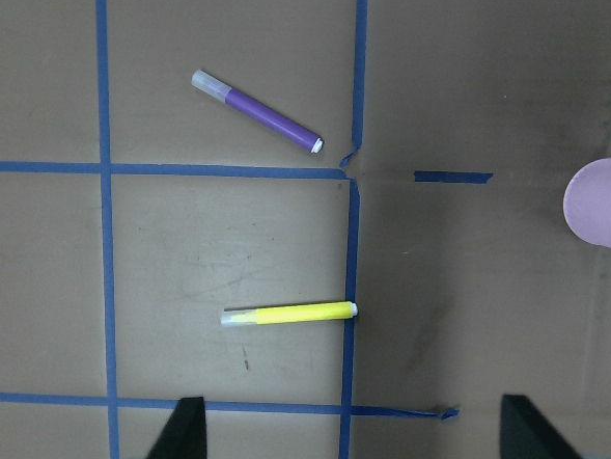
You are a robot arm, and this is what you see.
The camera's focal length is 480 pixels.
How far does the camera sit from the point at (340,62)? About 44.3 centimeters.
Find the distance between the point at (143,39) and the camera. Maybe 44.9 centimeters.
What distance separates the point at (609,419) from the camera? 47.8 centimeters, roughly.
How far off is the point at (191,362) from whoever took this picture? The point at (191,362) sits about 49.1 centimeters away.
